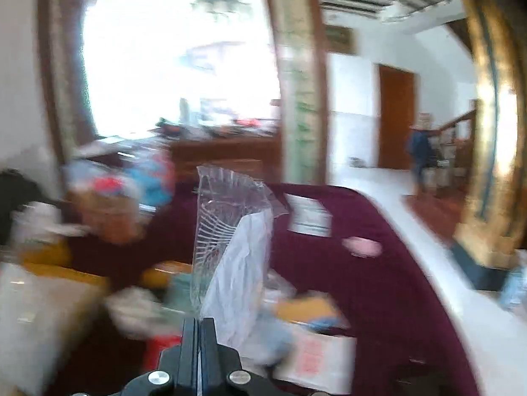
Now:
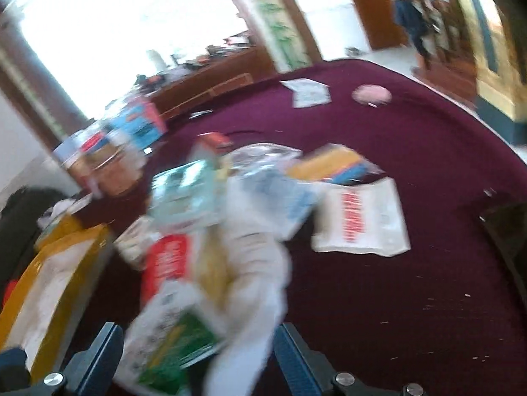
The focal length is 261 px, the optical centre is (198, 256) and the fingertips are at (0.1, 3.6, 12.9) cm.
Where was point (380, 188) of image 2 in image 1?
[340, 342]
